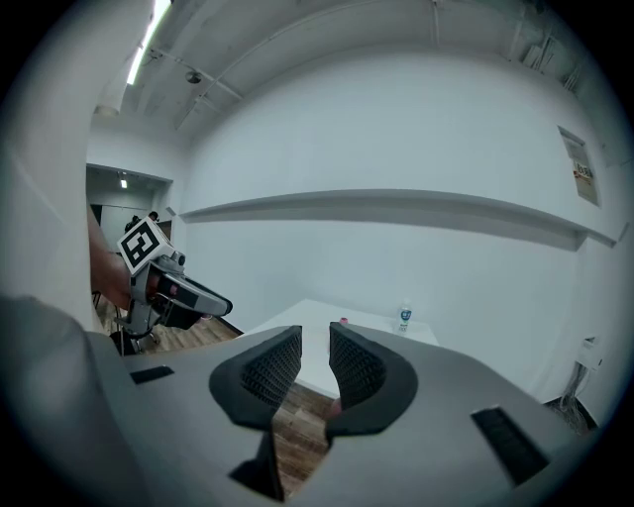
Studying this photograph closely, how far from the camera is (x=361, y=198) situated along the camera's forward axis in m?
0.931

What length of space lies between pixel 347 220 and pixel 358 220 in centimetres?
7.3

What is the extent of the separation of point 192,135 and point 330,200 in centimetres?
329.5

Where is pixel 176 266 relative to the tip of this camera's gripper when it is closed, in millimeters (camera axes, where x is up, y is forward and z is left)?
(25, 87, 217)

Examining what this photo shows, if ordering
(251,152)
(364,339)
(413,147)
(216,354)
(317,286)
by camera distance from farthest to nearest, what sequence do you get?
(251,152)
(317,286)
(413,147)
(364,339)
(216,354)

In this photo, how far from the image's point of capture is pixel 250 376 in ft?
0.172

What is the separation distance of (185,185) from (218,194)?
1.462m

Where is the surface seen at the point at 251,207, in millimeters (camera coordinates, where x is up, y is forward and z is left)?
(423, 1406, 624)

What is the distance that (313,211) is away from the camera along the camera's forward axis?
1.090 meters

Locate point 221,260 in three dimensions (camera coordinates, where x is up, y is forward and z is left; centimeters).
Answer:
(-14.0, 168.1, 114.0)

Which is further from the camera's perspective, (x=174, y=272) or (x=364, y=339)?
(x=174, y=272)

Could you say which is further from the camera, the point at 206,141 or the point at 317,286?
the point at 206,141

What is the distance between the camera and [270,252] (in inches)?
50.46

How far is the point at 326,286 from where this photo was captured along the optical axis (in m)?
1.041

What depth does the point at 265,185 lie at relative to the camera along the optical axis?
1.105 meters

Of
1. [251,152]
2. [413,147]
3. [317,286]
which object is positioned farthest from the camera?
[251,152]

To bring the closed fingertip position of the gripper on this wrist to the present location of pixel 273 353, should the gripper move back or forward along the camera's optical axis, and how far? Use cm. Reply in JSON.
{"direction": "back", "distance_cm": 3.5}

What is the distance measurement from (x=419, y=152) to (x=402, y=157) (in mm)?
105

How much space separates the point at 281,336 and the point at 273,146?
4.535 feet

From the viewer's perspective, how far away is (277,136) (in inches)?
41.79

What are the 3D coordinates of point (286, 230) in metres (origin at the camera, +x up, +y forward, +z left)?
(0.158, 1.200, 0.218)

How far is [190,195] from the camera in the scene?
189.9cm

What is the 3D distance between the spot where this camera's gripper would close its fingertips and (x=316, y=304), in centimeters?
90.6

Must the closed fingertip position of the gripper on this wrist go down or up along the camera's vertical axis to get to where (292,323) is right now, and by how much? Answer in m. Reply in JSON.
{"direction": "down", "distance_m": 0.315}

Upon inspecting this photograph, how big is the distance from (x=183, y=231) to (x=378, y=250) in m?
3.300

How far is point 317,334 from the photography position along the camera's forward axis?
621 mm

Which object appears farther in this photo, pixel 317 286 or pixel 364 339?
pixel 317 286
